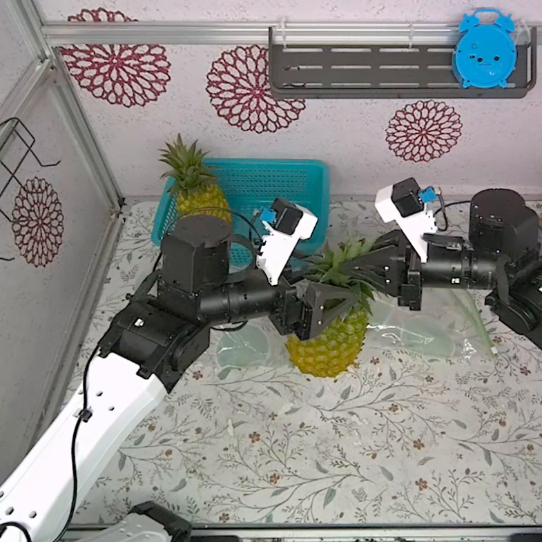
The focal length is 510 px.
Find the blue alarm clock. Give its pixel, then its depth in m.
(486, 52), 0.902 m
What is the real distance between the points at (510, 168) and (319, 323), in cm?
82.9
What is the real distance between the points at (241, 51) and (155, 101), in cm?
22.2
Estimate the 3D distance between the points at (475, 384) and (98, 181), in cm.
93.7
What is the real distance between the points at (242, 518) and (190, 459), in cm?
13.3
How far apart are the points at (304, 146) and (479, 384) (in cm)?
63.1
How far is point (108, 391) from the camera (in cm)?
45.8
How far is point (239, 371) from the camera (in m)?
0.96
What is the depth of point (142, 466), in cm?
84.8
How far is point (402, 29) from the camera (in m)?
0.94
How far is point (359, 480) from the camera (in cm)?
83.3
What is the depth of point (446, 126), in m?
1.14
